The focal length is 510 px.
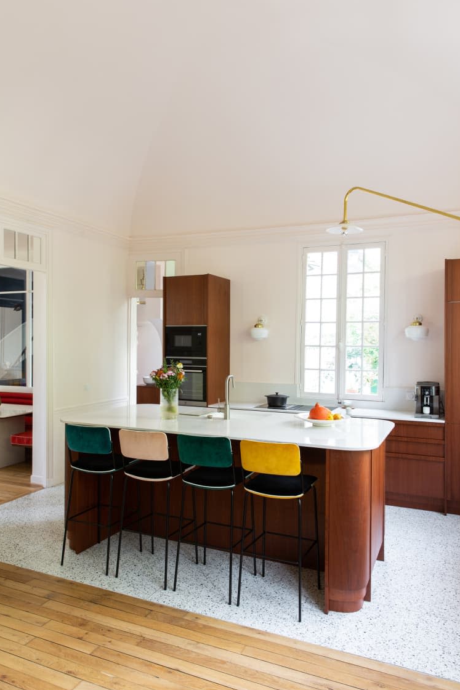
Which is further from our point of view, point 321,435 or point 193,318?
point 193,318

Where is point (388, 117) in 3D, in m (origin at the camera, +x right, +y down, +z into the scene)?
(1.52, -2.18, 4.89)

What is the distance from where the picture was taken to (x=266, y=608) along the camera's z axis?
121 inches

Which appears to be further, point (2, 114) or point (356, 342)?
point (356, 342)

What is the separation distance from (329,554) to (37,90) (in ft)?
14.1

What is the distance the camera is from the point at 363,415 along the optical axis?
521 cm

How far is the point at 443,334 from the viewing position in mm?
5358

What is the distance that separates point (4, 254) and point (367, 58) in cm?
380

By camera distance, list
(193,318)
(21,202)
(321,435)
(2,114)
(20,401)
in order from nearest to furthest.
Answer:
(321,435), (2,114), (21,202), (193,318), (20,401)

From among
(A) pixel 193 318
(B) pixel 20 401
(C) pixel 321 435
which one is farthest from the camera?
(B) pixel 20 401

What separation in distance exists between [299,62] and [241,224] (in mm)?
2032

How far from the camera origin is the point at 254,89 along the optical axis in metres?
5.01

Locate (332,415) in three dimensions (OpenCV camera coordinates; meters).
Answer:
(0.74, 0.51, 3.71)

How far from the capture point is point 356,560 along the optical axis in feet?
9.85

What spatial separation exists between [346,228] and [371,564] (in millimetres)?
2158

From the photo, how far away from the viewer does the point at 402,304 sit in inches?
218

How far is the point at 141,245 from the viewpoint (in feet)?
22.5

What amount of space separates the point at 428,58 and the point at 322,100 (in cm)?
106

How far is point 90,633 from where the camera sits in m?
2.80

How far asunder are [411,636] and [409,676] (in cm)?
38

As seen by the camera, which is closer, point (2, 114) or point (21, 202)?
point (2, 114)

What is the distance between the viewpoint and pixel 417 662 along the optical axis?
258 centimetres

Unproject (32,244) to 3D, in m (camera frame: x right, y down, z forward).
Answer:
(-2.07, -1.05, 5.35)
